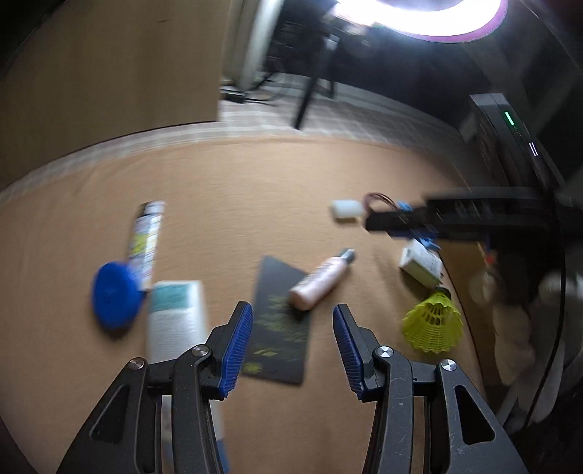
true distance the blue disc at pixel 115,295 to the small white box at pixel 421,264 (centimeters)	27.9
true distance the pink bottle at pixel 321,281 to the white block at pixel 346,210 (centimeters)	9.6
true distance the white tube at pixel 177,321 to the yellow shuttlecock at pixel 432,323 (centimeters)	24.1
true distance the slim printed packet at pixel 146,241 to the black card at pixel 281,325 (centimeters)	13.0
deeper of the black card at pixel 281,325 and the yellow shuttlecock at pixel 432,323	yellow shuttlecock
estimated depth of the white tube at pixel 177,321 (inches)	5.0
